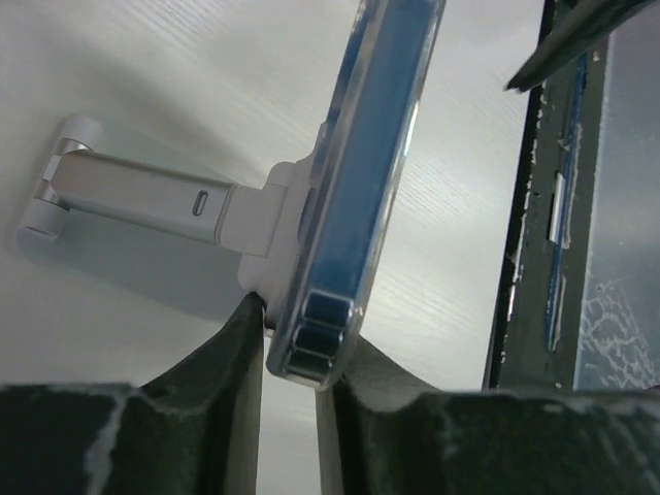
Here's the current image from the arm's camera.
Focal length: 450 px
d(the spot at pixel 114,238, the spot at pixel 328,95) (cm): 15
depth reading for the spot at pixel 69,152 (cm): 16
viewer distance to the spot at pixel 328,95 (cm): 26
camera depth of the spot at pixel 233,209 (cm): 14
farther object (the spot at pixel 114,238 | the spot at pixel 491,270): spot at pixel 491,270
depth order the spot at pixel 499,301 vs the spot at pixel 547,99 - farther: spot at pixel 547,99
